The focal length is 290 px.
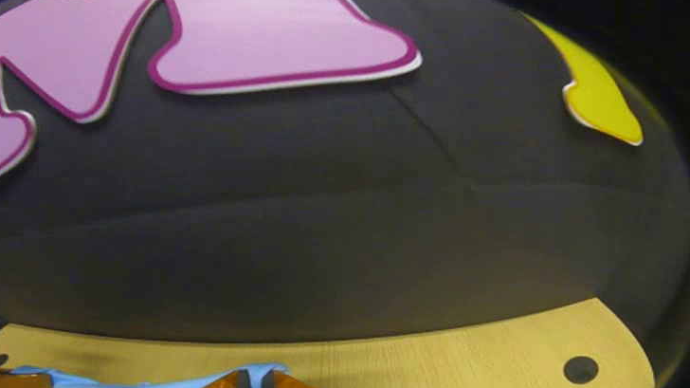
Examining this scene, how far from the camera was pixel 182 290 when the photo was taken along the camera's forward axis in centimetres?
23.2

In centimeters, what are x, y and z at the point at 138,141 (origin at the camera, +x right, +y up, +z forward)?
(-13.7, 5.3, 16.3)

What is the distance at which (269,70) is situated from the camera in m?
0.160

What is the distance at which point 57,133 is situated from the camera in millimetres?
132

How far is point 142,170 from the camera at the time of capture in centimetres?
17.3

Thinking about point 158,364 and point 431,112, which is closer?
point 431,112

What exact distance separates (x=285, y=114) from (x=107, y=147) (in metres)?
0.133

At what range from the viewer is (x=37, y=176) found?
0.139 m

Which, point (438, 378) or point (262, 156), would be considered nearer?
point (262, 156)

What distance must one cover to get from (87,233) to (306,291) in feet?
0.730

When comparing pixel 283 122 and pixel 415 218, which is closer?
pixel 283 122

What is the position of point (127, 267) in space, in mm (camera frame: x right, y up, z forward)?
(-204, -71, 206)

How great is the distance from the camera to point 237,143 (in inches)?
7.18

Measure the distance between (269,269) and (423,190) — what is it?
6.05 inches

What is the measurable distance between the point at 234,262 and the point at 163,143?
0.130 metres

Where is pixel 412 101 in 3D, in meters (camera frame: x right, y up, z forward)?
(0.055, 0.079, 0.189)

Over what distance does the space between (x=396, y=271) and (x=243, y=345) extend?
0.232 metres

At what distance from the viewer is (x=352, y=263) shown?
0.246 m

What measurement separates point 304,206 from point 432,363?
10.33 inches

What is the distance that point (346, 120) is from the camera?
0.189m

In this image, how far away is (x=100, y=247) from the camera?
0.189m
